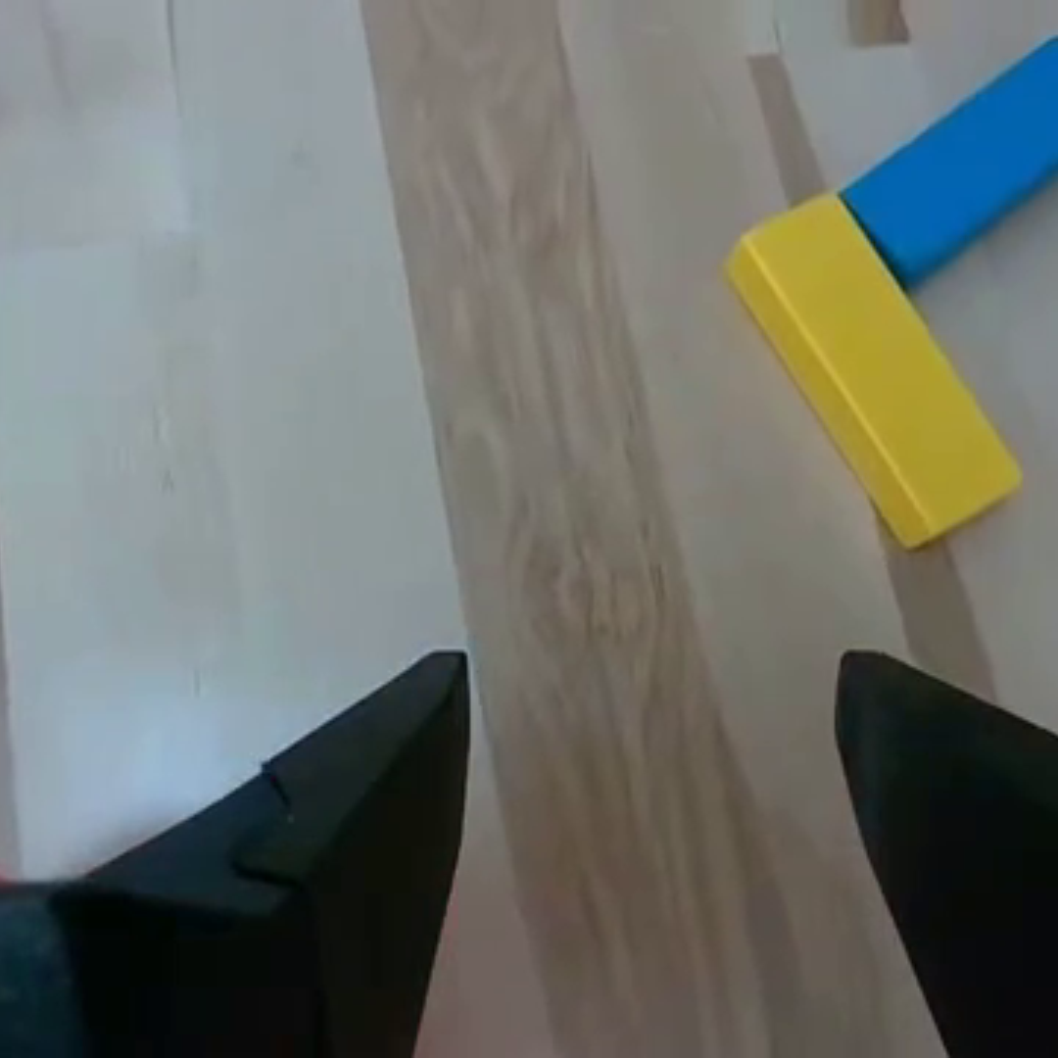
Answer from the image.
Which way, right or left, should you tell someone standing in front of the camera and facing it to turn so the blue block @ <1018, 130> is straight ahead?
Left

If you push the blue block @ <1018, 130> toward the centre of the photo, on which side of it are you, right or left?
Right

